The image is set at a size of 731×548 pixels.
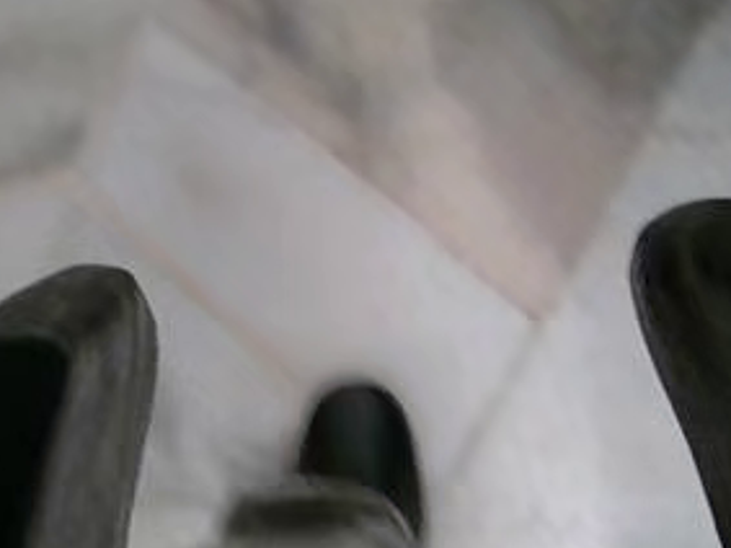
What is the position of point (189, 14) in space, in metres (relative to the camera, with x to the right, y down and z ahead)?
(-0.112, -0.165, 0.660)

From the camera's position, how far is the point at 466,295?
2.073 ft

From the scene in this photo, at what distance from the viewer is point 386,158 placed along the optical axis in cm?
64.2

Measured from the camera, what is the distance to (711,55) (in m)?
0.631

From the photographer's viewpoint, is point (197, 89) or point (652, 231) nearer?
point (652, 231)

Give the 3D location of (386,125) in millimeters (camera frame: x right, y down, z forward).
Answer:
(12, -91, 643)

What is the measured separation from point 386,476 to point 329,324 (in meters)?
0.097

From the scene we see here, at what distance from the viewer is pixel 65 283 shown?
88 millimetres

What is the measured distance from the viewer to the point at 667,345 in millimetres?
99

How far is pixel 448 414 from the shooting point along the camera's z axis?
628 mm

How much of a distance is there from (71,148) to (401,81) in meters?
0.214

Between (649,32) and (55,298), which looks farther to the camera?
(649,32)

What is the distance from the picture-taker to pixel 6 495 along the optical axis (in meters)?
0.061

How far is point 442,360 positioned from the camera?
63.0 centimetres

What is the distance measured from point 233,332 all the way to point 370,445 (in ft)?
0.359

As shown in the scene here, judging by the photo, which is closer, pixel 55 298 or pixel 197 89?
pixel 55 298

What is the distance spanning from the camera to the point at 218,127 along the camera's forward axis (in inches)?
25.67

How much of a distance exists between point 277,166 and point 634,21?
0.229m

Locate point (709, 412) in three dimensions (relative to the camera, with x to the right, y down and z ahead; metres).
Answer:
(0.029, 0.012, 0.092)

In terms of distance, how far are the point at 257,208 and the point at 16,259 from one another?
16.0 cm

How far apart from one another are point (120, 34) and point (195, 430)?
0.257 metres
